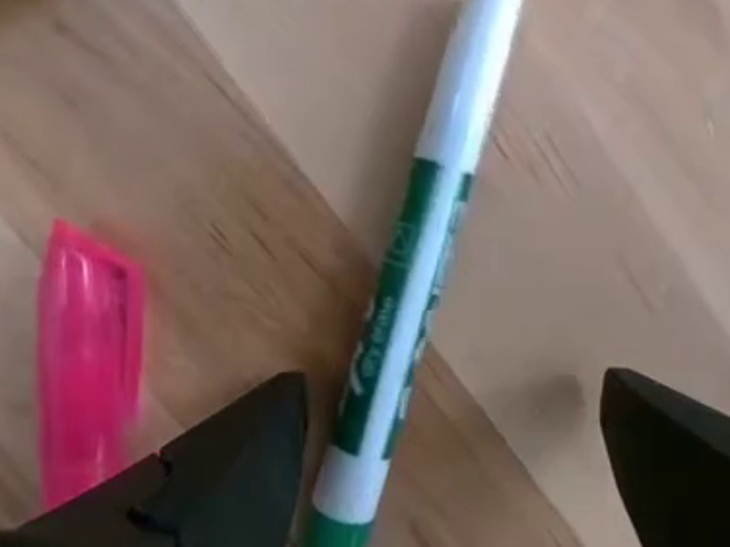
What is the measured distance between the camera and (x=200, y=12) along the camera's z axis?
0.103m

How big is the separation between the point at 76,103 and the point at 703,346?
116 mm

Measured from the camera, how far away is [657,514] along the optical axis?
8.5cm

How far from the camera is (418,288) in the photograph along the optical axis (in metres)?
0.101

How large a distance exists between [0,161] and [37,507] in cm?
6.0

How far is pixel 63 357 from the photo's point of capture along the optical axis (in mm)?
102

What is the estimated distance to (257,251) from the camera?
10.8 cm

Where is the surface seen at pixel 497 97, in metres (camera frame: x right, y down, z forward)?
(0.022, -0.029, 0.105)

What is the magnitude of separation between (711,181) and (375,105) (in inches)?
2.36

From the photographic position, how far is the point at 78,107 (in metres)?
0.104

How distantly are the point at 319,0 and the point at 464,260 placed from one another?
0.049 metres

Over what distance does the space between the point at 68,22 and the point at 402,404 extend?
0.081 metres

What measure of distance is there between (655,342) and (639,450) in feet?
0.094

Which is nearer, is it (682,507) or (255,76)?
(682,507)

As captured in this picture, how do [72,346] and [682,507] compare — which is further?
[72,346]

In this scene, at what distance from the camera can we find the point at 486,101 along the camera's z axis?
0.099m

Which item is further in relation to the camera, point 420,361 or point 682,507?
point 420,361

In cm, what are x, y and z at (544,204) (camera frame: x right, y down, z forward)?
(3.1, -1.2, 10.7)

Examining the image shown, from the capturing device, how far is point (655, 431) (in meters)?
0.084

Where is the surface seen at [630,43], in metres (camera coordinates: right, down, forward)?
(0.045, -0.039, 0.104)

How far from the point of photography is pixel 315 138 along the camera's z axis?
106 mm
